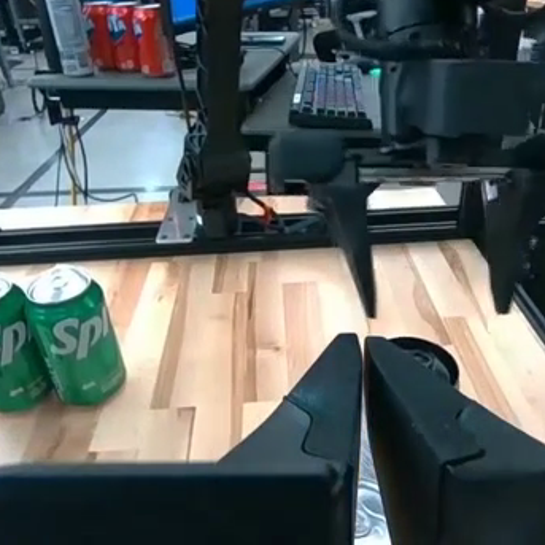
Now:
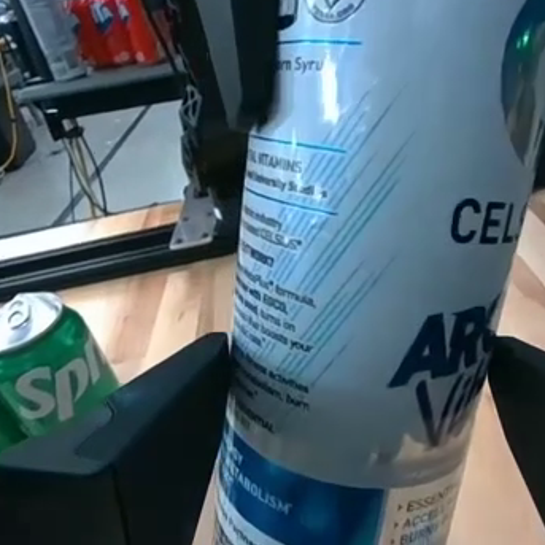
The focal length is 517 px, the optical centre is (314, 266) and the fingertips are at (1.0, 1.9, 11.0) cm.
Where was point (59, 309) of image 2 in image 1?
[88, 280]
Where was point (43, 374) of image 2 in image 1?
[73, 323]
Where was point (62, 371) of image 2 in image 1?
[86, 323]
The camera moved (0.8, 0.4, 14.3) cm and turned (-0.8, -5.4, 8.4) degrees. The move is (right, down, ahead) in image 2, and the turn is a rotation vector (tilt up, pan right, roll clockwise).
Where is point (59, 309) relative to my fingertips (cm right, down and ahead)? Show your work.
In image 1: (88, 280)
Lens distortion: small
With the camera's turn undone = (88, 280) rotated by (0.8, 5.4, -8.4) degrees = (148, 301)
Disparity in x = 148 - 59 = 89 px
Pixels from centre = 148 - 314 = -166 px
Depth = (focal length × move right - pixels from centre × move ahead) / disparity = (517 × 0.8 - (-166) × 14.3) / 89 = (413.6 - (-2373.8)) / 89 = 2787.4 / 89 = 31.3 cm
Right of the camera = (x - centre x) × depth / focal length = (59 - 314) × 31.3 / 517 = -15.4 cm
Down from the camera = (y - centre y) × depth / focal length = (309 - 266) × 31.3 / 517 = 2.6 cm
From the fingertips = (right, down, depth) - fingertips = (-15.4, 2.6, 31.3) - (1.0, 1.9, 11.0) = (-16.4, 0.7, 20.3) cm
Between the fingers? no
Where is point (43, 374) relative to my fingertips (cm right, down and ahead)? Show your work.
In image 1: (73, 323)
Lens distortion: small
With the camera's turn undone = (73, 323) rotated by (0.8, 5.4, -8.4) degrees = (140, 343)
Disparity in x = 140 - 43 = 97 px
Pixels from centre = 140 - 314 = -174 px
Depth = (focal length × move right - pixels from centre × move ahead) / disparity = (517 × 0.8 - (-174) × 14.3) / 97 = (413.6 - (-2488.2)) / 97 = 2901.8 / 97 = 29.9 cm
Right of the camera = (x - centre x) × depth / focal length = (43 - 314) × 29.9 / 517 = -15.7 cm
Down from the camera = (y - centre y) × depth / focal length = (374 - 266) × 29.9 / 517 = 6.2 cm
From the fingertips = (right, down, depth) - fingertips = (-15.7, 6.2, 29.9) - (1.0, 1.9, 11.0) = (-16.7, 4.3, 18.9) cm
Between the fingers? no
